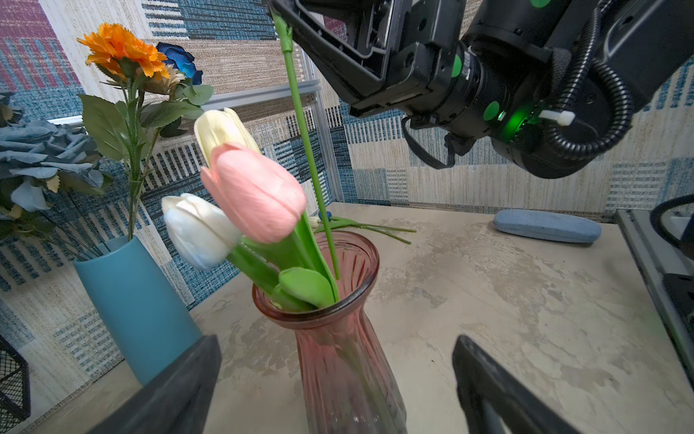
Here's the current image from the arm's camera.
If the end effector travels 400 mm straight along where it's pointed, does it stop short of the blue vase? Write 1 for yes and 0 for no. 0
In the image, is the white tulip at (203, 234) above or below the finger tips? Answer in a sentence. The white tulip at (203, 234) appears above the finger tips in the image.
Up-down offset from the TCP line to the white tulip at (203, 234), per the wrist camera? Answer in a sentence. The TCP, moving up or down in the tool frame to center on the white tulip at (203, 234), needs to go 18 mm up.
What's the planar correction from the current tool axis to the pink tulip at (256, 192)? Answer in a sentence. To center the pink tulip at (256, 192) on the tool axis, the gripper moves 29 mm to the left and 50 mm up.
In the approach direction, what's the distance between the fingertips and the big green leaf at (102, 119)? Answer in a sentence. The big green leaf at (102, 119) lies ahead of the gripper tips, along the gripper axis, by 267 mm.
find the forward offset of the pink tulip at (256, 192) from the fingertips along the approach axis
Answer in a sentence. Along the gripper's pointing direction, the pink tulip at (256, 192) lies ahead of the fingertips by 29 mm.
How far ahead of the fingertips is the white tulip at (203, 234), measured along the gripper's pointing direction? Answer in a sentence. Looking down the gripper's axis, the fingertips are behind the white tulip at (203, 234) by 51 mm.
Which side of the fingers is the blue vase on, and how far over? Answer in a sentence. Relative to the jaws, the side-to-side position of the blue vase is 268 mm to the left.
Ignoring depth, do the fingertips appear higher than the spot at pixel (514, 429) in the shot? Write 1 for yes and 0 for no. 1.
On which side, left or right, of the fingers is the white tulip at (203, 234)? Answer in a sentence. In the photo, the white tulip at (203, 234) is found to the left of the gripper.
